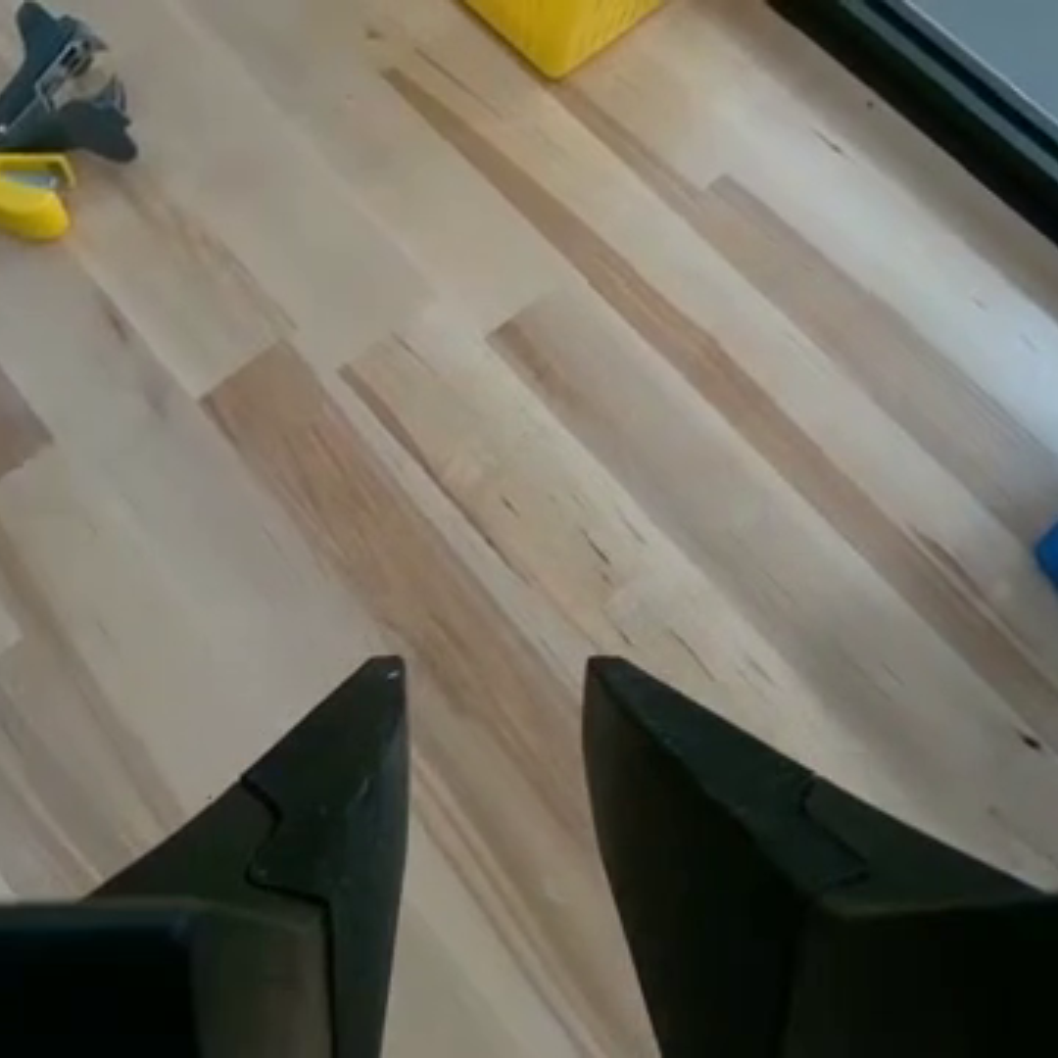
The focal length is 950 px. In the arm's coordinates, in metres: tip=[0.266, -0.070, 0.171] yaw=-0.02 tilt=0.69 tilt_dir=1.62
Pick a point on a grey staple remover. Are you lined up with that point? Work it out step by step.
Grey staple remover: at (63, 72)
Spot straight below the gripper: (488, 794)
Offset right in the image ≈ -0.150 m
Offset up in the image ≈ 0.254 m
Image right, in the arm's axes = (cos(yaw), sin(yaw)) = (cos(-0.02), sin(-0.02)) = (1.000, -0.020)
Image up, in the arm's axes = (-sin(yaw), cos(yaw)) = (0.020, 1.000)
Move = offset right × image right + offset up × image up = -0.150 × (1.000, -0.020) + 0.254 × (0.020, 1.000) = (-0.145, 0.257) m
Goal = tip + move = (0.266, -0.070) + (-0.145, 0.257) = (0.121, 0.187) m
Distance to move = √((-0.145)² + 0.257²) = 0.295 m
Lined up (within 0.02 m)? 0.295 ≥ 0.02, so no
